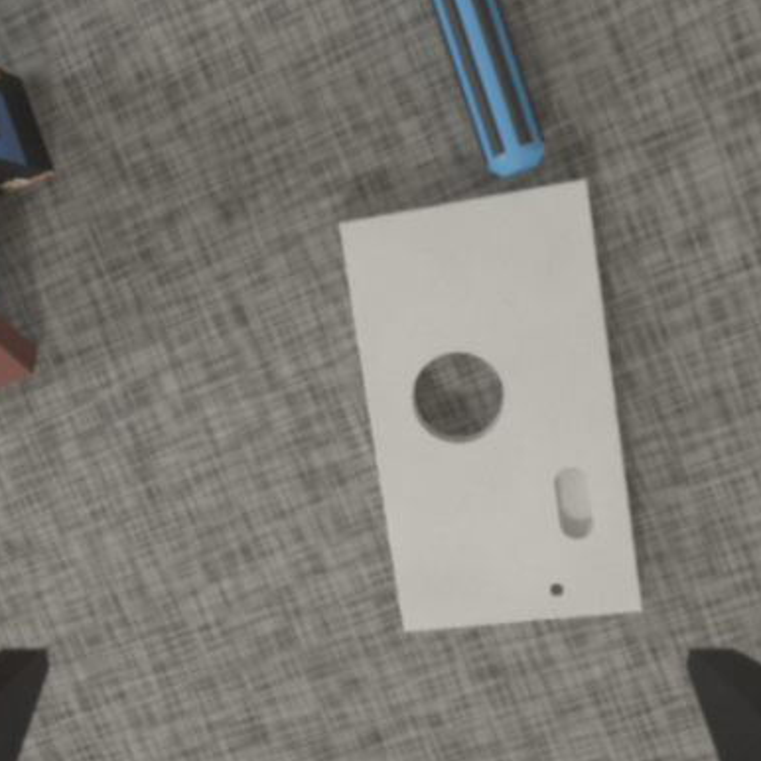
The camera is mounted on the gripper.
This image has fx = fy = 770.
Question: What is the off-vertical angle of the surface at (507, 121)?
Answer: 82°

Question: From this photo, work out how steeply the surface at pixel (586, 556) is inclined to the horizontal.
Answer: 0°

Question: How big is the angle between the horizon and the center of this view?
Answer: 80°

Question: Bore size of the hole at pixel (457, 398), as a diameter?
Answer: 0.027 metres

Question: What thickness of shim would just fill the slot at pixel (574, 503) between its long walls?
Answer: 0.010 metres

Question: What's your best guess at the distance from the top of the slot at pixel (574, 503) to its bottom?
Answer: 0.004 metres

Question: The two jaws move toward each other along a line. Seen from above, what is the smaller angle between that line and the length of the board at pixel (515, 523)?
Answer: 81°

